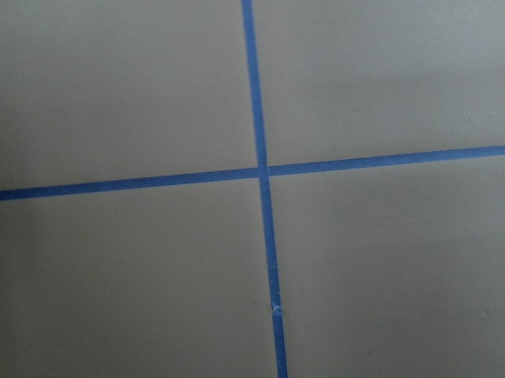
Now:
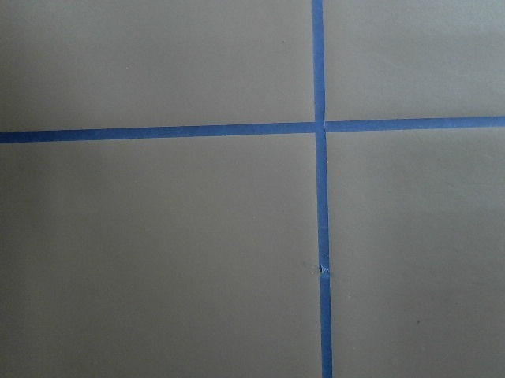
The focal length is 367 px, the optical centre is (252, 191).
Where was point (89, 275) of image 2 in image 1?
[49, 327]
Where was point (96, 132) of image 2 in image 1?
[48, 189]
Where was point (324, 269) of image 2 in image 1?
[276, 307]
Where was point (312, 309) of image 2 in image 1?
[266, 346]
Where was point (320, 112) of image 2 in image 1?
[262, 157]
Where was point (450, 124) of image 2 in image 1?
[386, 162]
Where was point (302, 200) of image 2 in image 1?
[250, 242]
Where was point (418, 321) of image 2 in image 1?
[370, 352]
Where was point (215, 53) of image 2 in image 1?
[159, 108]
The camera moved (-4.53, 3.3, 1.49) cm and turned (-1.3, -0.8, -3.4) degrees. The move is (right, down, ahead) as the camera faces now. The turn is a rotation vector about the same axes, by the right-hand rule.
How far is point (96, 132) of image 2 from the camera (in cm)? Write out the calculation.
In image 1: (48, 189)
Lens distortion: small
Without the rotation = (48, 189) rotated by (1.3, 0.8, 3.4) degrees = (55, 169)
Disparity in x = 55 − 96 = -41 px
Pixels from centre = 55 − 252 = -197 px
Depth = (focal length × move right − pixels from centre × move ahead) ÷ disparity = (367 × (-4.53) − (-197) × 1.49) ÷ (-41) = (-1662.51 − (-293.53)) ÷ (-41) = -1368.98 ÷ (-41) = 33.4 cm
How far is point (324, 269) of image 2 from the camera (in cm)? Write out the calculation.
In image 1: (276, 307)
Lens distortion: small
Without the rotation = (276, 307) rotated by (1.3, 0.8, 3.4) degrees = (274, 299)
Disparity in x = 274 − 324 = -50 px
Pixels from centre = 274 − 252 = 22 px
Depth = (focal length × move right − pixels from centre × move ahead) ÷ disparity = (367 × (-4.53) − 22 × 1.49) ÷ (-50) = (-1662.51 − 32.78) ÷ (-50) = -1695.29 ÷ (-50) = 33.9 cm
